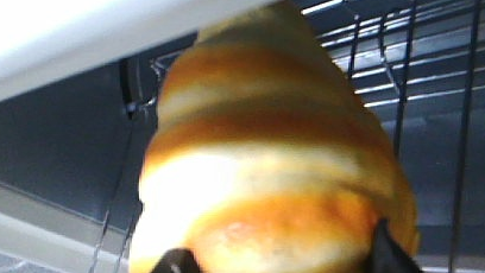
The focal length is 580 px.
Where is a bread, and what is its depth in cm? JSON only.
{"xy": [272, 176], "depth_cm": 10.3}
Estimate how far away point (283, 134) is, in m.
0.106
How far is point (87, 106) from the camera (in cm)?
28.4
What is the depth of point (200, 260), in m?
0.102
